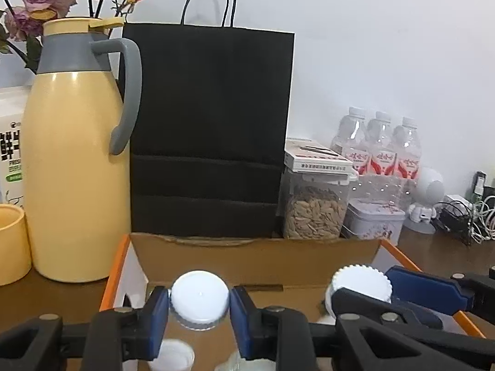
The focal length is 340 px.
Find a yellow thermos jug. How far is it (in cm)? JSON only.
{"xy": [78, 179], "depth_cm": 35.7}
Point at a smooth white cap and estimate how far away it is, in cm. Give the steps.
Position in the image: (200, 301)
Edge pixels: (199, 270), (199, 331)
Apparent size = 331 − 270 = 61 px
Real size ≈ 2.8 cm
Distance from the camera = focal length × real size / apparent size = 340 × 2.8 / 61 = 15.6 cm
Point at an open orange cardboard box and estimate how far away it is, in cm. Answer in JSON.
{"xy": [258, 257], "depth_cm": 39.8}
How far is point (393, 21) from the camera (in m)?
0.524
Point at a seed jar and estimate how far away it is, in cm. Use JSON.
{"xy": [315, 207], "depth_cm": 51.8}
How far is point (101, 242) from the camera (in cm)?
39.4
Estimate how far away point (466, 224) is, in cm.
58.7
